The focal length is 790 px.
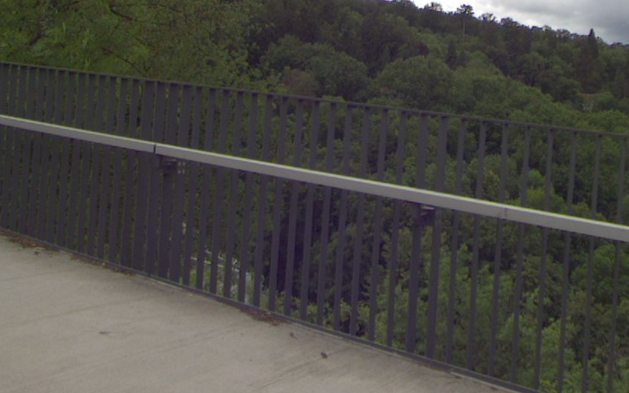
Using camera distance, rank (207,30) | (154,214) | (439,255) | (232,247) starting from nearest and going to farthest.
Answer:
(439,255)
(154,214)
(207,30)
(232,247)

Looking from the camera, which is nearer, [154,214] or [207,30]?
[154,214]

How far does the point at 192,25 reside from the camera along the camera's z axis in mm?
12512

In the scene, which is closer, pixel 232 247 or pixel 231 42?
pixel 231 42

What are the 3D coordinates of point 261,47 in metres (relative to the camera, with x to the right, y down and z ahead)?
(-0.82, -2.24, 12.31)

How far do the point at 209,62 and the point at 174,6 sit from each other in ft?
4.43

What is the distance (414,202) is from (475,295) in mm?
34697

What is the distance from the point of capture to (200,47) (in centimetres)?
1233

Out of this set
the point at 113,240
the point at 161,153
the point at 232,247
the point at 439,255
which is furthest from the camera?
the point at 232,247

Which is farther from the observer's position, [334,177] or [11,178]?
[11,178]

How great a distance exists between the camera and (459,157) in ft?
13.7

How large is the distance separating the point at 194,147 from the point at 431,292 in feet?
103

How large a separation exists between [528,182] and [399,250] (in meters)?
0.84

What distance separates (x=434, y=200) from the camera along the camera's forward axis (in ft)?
13.4

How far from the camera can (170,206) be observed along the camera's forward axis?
5425 millimetres

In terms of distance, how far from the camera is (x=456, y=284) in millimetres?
36340

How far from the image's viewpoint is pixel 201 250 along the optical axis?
47.9 feet

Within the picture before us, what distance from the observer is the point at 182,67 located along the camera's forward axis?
13720 mm

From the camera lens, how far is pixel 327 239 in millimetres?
4637

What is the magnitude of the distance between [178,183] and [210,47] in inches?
270

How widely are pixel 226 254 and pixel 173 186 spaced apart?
791 cm

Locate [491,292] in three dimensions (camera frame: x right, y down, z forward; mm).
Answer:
(7882, 4069, 35202)

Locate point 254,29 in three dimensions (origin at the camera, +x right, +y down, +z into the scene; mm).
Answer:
(-949, -2559, 12484)
